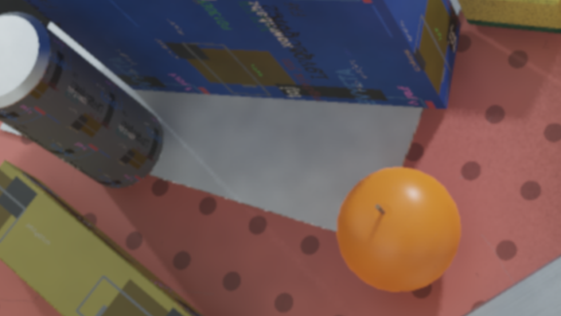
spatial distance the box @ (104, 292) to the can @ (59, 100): 110 mm
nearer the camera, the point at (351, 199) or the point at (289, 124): The point at (351, 199)
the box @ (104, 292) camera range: 600 mm
